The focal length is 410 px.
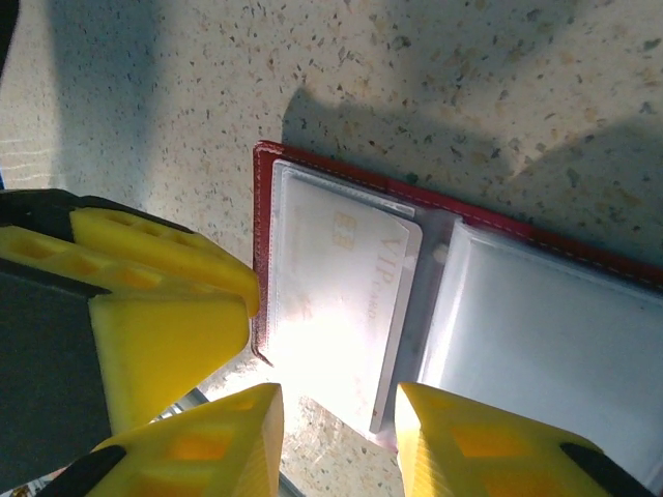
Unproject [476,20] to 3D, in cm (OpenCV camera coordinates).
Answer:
(3.4, -5.5, 9.5)

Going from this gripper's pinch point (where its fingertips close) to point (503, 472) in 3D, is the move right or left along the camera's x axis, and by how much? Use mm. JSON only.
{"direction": "right", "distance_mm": 23}

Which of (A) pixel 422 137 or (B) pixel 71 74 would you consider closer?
(A) pixel 422 137

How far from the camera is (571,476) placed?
5.5cm

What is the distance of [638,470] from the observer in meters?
0.093

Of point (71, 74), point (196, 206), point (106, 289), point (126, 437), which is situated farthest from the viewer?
point (71, 74)

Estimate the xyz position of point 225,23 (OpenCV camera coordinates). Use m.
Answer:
(-0.041, -0.087, 0.153)

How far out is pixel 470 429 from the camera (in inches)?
2.75

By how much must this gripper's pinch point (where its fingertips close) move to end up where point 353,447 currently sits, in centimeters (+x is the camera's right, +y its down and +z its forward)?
(0.8, 5.1, 8.5)

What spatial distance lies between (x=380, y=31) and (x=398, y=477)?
6.39 inches

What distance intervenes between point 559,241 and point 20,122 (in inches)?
18.27

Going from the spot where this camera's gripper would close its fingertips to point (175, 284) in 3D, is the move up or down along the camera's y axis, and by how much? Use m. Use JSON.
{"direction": "up", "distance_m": 0.027}

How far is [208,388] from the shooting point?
26.5 cm

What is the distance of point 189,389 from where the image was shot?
0.330 feet

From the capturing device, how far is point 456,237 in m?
0.107

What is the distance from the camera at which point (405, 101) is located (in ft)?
0.373

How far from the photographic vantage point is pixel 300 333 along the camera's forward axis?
0.163 m

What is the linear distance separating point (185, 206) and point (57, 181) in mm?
219

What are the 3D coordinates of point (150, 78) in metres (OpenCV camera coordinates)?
(-0.091, -0.087, 0.200)

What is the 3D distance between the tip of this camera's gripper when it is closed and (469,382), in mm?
44

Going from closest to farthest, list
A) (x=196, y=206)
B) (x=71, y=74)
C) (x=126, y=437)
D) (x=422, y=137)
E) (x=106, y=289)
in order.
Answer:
(x=126, y=437)
(x=106, y=289)
(x=422, y=137)
(x=196, y=206)
(x=71, y=74)

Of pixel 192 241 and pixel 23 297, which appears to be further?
pixel 192 241

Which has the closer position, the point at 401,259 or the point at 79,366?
the point at 79,366

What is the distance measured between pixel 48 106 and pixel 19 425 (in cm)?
31.2

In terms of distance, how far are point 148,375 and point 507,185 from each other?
0.098 m

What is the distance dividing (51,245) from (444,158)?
0.340 feet

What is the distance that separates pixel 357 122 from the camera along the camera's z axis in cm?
12.6
